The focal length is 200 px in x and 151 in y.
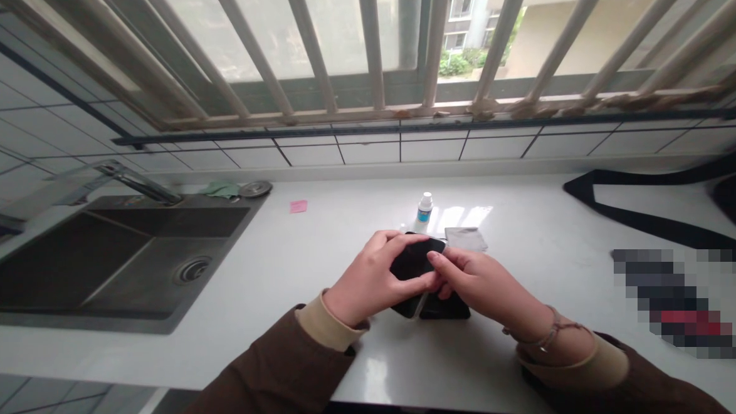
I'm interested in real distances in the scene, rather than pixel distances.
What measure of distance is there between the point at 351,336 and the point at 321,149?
485mm

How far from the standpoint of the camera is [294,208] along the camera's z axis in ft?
1.699

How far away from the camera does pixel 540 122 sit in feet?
1.270

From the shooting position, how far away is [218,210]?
598 millimetres

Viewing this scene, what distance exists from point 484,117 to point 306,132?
384mm

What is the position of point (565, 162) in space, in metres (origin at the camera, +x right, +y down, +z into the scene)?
(0.486, -0.147, 0.461)

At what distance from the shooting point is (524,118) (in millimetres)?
381

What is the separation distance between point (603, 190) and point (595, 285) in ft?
0.871

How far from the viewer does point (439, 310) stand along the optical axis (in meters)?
0.289

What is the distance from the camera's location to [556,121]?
1.258 feet

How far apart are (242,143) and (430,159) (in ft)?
1.547

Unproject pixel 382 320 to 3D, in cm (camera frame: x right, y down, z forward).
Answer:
(2.3, 22.2, 30.2)

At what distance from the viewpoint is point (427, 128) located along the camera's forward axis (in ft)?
1.379

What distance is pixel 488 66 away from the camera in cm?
32.6

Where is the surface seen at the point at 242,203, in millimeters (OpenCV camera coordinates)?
(-333, -13, 560)

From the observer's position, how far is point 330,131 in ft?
1.491

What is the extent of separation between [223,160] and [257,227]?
274 millimetres
